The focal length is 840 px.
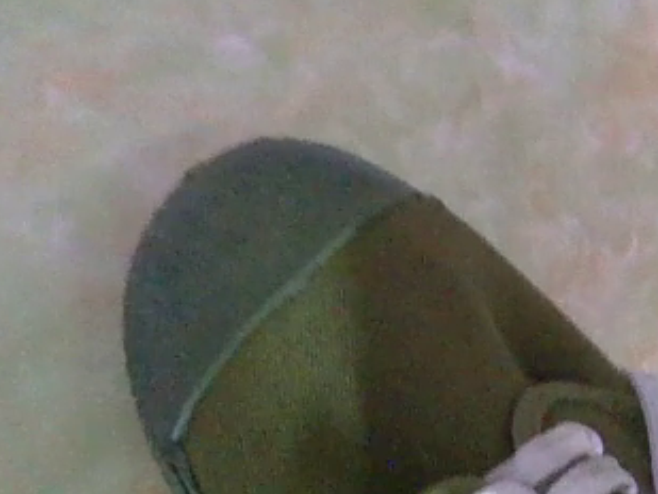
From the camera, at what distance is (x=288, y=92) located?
26.2 centimetres

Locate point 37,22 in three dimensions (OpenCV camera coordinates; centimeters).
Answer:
(-8.0, -6.3, 25.1)

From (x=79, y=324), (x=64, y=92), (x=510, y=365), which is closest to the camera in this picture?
(x=510, y=365)

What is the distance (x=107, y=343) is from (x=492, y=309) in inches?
3.66

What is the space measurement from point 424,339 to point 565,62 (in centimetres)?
16.3

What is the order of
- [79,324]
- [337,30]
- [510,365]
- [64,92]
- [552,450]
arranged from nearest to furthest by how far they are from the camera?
[552,450] < [510,365] < [79,324] < [64,92] < [337,30]

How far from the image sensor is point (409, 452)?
171 mm

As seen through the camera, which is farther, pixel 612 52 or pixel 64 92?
pixel 612 52

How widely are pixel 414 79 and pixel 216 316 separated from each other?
0.13 m

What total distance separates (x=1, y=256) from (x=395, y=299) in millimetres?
98

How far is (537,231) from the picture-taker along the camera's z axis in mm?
260

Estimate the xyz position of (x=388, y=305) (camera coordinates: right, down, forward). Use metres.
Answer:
(0.014, 0.013, 0.186)

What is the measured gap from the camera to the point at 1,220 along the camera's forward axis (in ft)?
0.72

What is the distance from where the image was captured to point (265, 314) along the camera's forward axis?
0.597ft

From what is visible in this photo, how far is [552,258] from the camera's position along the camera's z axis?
0.841 ft

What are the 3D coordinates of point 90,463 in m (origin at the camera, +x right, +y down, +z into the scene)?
(-0.053, 0.049, 0.196)

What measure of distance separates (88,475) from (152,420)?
0.03 metres

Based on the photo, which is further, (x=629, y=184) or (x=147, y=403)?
(x=629, y=184)

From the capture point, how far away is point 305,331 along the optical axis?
7.18 inches

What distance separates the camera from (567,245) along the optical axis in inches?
10.25

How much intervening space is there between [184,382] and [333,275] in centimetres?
3.9

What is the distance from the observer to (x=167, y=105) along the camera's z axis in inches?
9.78

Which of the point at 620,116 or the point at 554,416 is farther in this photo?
the point at 620,116
